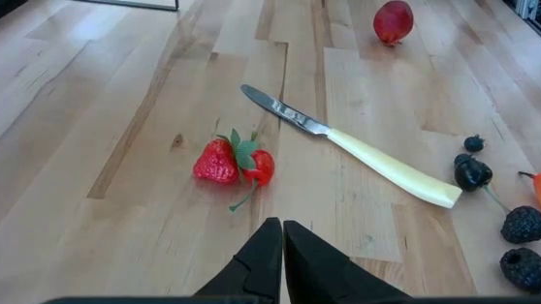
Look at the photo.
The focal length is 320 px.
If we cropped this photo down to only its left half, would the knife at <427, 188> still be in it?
no
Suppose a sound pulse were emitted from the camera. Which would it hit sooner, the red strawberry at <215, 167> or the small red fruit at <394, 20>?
the red strawberry
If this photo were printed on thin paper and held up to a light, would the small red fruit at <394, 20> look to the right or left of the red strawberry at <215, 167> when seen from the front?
right
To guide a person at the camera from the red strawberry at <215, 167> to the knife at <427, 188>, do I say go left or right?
right
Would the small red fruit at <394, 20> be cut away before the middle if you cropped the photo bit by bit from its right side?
yes
